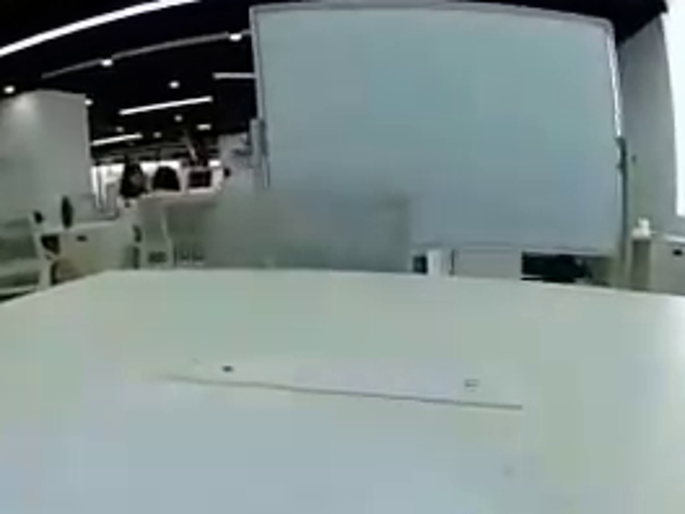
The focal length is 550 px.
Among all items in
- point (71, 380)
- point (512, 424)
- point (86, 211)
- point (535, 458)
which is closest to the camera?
point (535, 458)

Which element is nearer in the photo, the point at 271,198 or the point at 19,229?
the point at 271,198

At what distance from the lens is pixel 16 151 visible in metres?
4.383

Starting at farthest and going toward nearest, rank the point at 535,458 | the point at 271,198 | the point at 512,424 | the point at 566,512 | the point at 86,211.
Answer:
the point at 86,211, the point at 271,198, the point at 512,424, the point at 535,458, the point at 566,512

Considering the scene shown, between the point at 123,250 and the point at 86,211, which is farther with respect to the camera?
the point at 86,211

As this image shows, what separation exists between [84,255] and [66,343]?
3.042 m

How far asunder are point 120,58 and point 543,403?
16.887 ft

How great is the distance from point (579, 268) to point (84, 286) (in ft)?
10.447

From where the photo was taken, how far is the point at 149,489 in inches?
9.84

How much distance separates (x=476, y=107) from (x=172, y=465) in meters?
1.176

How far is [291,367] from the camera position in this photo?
0.455 meters

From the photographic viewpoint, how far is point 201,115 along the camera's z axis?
4732mm

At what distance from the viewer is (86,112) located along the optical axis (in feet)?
15.034

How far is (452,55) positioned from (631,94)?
445.9 centimetres

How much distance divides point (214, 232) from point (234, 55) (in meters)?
4.064

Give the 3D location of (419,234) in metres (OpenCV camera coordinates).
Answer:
(0.181, -0.055, 1.291)

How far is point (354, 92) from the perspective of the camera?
49.64 inches

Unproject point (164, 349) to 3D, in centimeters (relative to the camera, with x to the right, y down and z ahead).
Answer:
(-17.3, 8.9, 51.0)

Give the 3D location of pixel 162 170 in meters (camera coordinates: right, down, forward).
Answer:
(-1.557, -0.812, 4.664)

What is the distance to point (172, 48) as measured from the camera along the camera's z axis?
183.97 inches

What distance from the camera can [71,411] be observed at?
349mm

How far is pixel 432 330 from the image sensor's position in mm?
594

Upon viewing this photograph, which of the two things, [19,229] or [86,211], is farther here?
[86,211]
